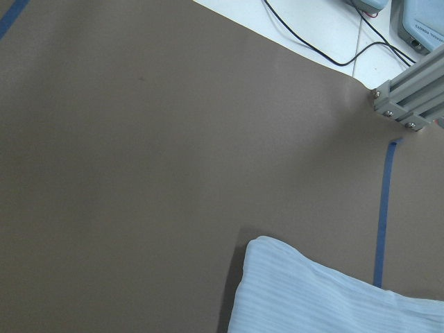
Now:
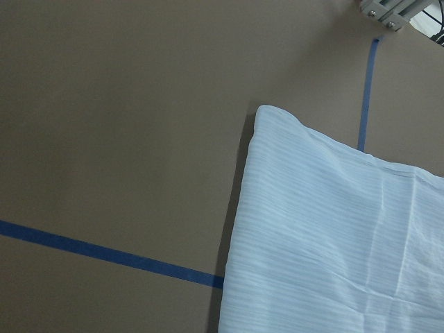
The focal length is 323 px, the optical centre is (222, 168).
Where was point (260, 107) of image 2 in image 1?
[251, 241]
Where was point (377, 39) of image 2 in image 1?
[395, 142]
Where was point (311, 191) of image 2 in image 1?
out of view
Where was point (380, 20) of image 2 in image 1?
[398, 120]
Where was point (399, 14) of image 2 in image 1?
[420, 115]
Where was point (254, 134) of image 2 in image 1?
[242, 280]
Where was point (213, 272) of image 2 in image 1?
out of view
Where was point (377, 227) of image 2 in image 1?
out of view
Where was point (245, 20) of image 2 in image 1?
[238, 129]
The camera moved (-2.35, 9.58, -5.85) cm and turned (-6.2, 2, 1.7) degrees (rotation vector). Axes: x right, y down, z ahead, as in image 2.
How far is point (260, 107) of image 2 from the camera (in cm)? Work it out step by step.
Match in image 1: (251, 241)
Lens distortion: small
Corrected for the turn = (251, 241) rotated by (6.2, -2, -1.7) degrees = (241, 204)
Disparity in y = 204 − 107 = 97 px
Pixels from centre = 204 − 168 = 36 px
Depth = (focal length × move down − pixels from centre × move ahead) ÷ disparity = (323 × 9.58 − 36 × (-5.85)) ÷ 97 = (3094.34 − (-210.6)) ÷ 97 = 3304.94 ÷ 97 = 34.1 cm
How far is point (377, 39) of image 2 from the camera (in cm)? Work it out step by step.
Match in image 1: (395, 142)
Lens distortion: small
Corrected for the turn = (395, 142) rotated by (6.2, -2, -1.7) degrees = (382, 102)
Disparity in y = 102 − 39 = 63 px
Pixels from centre = 102 − 168 = -66 px
Depth = (focal length × move down − pixels from centre × move ahead) ÷ disparity = (323 × 9.58 − (-66) × (-5.85)) ÷ 63 = (3094.34 − 386.1) ÷ 63 = 2708.24 ÷ 63 = 43.0 cm
